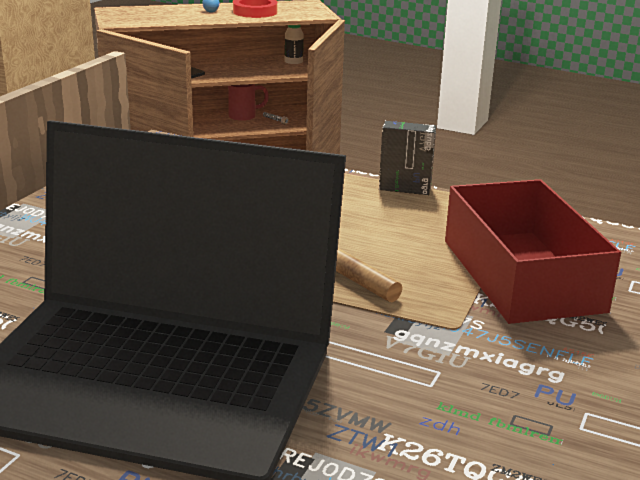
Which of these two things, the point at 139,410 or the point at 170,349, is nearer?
the point at 139,410

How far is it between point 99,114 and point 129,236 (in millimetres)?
554

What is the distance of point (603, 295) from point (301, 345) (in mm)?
343

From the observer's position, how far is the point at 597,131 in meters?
3.542

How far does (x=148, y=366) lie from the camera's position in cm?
91.3

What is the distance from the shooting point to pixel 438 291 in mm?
1079

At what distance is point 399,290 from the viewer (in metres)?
1.053

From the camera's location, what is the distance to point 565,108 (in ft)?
12.380

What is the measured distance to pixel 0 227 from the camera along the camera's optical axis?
120.2cm

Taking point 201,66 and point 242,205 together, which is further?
point 201,66

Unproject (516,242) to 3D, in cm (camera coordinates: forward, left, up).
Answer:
(118.9, -24.9, -0.3)

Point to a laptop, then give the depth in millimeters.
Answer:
(176, 300), 986 millimeters

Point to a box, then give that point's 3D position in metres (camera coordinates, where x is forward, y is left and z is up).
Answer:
(407, 157), at (1.301, -0.121, 0.114)

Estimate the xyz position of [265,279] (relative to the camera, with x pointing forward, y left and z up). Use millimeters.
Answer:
(957, 56, -40)

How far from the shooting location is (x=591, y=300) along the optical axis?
103.2cm

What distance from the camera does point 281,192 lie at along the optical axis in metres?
0.934

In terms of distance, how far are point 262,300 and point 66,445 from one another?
24.8 cm

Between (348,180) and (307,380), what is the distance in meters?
0.512

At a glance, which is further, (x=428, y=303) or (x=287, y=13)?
(x=287, y=13)
